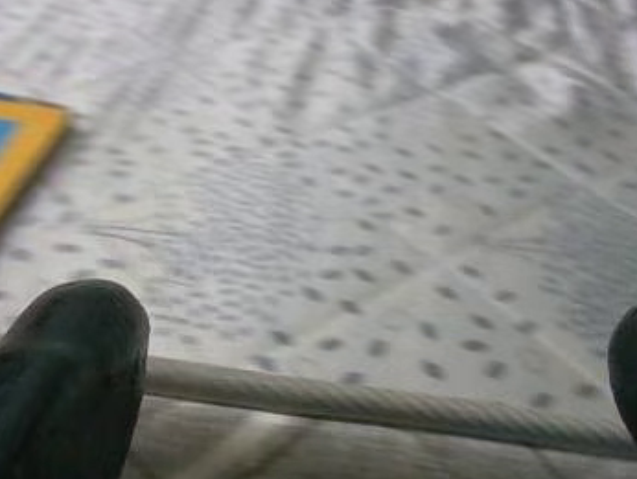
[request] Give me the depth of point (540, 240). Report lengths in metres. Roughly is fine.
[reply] Approx. 0.32 metres
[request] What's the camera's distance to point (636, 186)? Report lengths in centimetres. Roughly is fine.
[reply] Approx. 36 centimetres
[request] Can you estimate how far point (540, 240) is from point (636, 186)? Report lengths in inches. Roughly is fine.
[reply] Approx. 3 inches
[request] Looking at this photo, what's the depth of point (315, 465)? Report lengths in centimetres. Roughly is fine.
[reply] Approx. 24 centimetres
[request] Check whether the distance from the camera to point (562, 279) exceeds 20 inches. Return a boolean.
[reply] False
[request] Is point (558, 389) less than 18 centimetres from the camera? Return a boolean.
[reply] False
